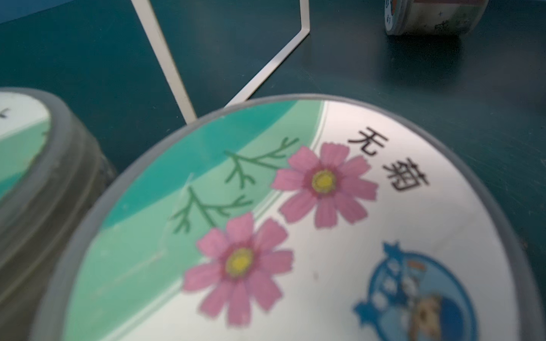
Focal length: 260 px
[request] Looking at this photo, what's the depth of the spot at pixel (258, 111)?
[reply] Approximately 10.6 centimetres
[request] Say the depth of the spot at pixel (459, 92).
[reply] Approximately 21.1 centimetres
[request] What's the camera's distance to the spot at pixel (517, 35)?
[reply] Approximately 27.0 centimetres
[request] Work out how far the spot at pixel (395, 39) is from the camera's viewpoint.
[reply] Approximately 29.2 centimetres
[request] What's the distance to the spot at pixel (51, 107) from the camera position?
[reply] Approximately 9.9 centimetres
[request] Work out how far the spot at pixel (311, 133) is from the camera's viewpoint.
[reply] Approximately 9.5 centimetres
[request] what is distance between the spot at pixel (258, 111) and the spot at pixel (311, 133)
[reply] Approximately 2.5 centimetres
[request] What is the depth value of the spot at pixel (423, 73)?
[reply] Approximately 23.7 centimetres
